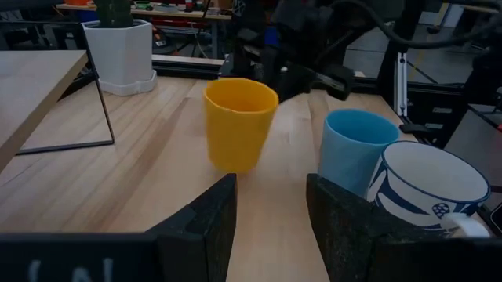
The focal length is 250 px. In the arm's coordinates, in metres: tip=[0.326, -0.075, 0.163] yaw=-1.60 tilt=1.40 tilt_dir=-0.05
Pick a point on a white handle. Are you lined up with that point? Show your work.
White handle: at (456, 219)
Going straight down, the gripper lands: below the picture
Gap right in the picture ≈ 0.153 m
Gap up in the picture ≈ 0.053 m
Picture right, in the arm's axes = (cos(yaw), sin(yaw)) = (cos(-1.60), sin(-1.60)) = (-0.029, -1.000)
Picture up, in the arm's axes = (-sin(yaw), cos(yaw)) = (1.000, -0.029)
Move = gap right × picture right + gap up × picture up = 0.153 × (-0.029, -1.000) + 0.053 × (1.000, -0.029) = (0.049, -0.155) m
Goal = tip + move = (0.326, -0.075) + (0.049, -0.155) = (0.375, -0.230) m
Distance to move = √(0.049² + (-0.155)²) = 0.163 m
Lined up (within 0.02 m)? 0.163 ≥ 0.02, so no
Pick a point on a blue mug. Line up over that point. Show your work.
Blue mug: at (359, 132)
Going straight down, the gripper lands: below the picture
Gap right in the picture ≈ 0.144 m
Gap up in the picture ≈ 0.224 m
Picture right, in the arm's axes = (cos(yaw), sin(yaw)) = (cos(-1.60), sin(-1.60)) = (-0.029, -1.000)
Picture up, in the arm's axes = (-sin(yaw), cos(yaw)) = (1.000, -0.029)
Move = gap right × picture right + gap up × picture up = 0.144 × (-0.029, -1.000) + 0.224 × (1.000, -0.029) = (0.220, -0.150) m
Goal = tip + move = (0.326, -0.075) + (0.220, -0.150) = (0.546, -0.225) m
Distance to move = √(0.220² + (-0.150)²) = 0.266 m
Already lined up (within 0.02 m)? 0.266 ≥ 0.02, so no
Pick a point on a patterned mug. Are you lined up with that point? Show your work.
Patterned mug: at (406, 189)
Going straight down, the gripper lands: below the picture
Gap right in the picture ≈ 0.121 m
Gap up in the picture ≈ 0.076 m
Picture right, in the arm's axes = (cos(yaw), sin(yaw)) = (cos(-1.60), sin(-1.60)) = (-0.029, -1.000)
Picture up, in the arm's axes = (-sin(yaw), cos(yaw)) = (1.000, -0.029)
Move = gap right × picture right + gap up × picture up = 0.121 × (-0.029, -1.000) + 0.076 × (1.000, -0.029) = (0.072, -0.123) m
Goal = tip + move = (0.326, -0.075) + (0.072, -0.123) = (0.398, -0.198) m
Distance to move = √(0.072² + (-0.123)²) = 0.143 m
Lined up (within 0.02 m)? 0.143 ≥ 0.02, so no
